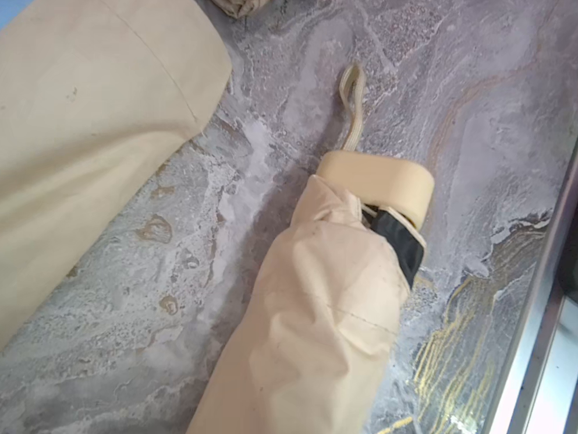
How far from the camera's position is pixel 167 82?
16.9 centimetres

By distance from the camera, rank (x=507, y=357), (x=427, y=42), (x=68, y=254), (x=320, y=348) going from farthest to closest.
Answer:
(x=427, y=42) > (x=507, y=357) > (x=68, y=254) > (x=320, y=348)

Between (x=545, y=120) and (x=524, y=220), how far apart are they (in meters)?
0.074

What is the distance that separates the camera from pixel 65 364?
16.0cm

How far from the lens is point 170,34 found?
166 millimetres

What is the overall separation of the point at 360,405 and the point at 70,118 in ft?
0.478

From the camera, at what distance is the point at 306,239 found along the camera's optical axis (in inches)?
6.17

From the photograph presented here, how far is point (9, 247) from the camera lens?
0.456 feet

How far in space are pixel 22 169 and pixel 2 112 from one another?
19mm

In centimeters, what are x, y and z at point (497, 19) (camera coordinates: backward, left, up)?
(-28.9, -14.6, 12.9)

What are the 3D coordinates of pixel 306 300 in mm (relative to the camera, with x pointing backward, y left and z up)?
(-145, -6, -30)

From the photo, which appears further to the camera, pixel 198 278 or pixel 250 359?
pixel 198 278

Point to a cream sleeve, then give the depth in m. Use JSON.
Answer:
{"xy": [282, 380], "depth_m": 0.133}

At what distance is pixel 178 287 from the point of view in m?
0.181

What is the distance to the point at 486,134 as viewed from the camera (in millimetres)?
256

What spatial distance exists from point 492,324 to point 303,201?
128 millimetres

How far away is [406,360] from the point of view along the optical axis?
198 millimetres
